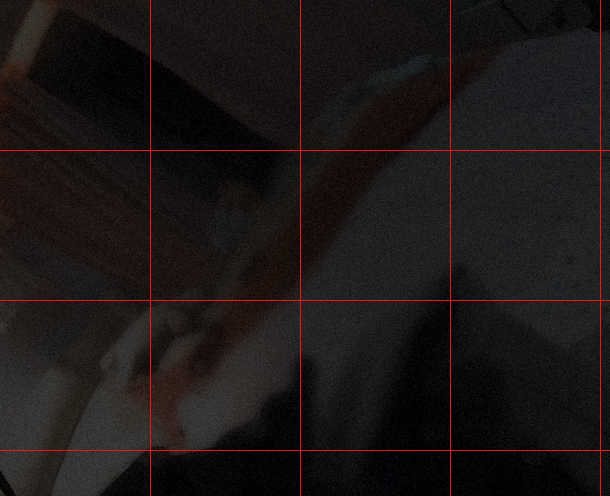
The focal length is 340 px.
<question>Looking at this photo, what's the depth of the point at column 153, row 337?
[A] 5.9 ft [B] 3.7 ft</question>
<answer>B</answer>
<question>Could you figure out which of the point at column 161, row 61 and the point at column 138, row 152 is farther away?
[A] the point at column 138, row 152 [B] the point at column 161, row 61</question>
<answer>A</answer>
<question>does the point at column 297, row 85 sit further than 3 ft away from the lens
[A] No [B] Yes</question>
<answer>B</answer>
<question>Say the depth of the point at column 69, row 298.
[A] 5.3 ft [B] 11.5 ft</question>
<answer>A</answer>
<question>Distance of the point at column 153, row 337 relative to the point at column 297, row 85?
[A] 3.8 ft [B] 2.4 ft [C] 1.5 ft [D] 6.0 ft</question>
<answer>A</answer>
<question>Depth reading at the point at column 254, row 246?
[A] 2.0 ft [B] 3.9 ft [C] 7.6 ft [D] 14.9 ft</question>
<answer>B</answer>
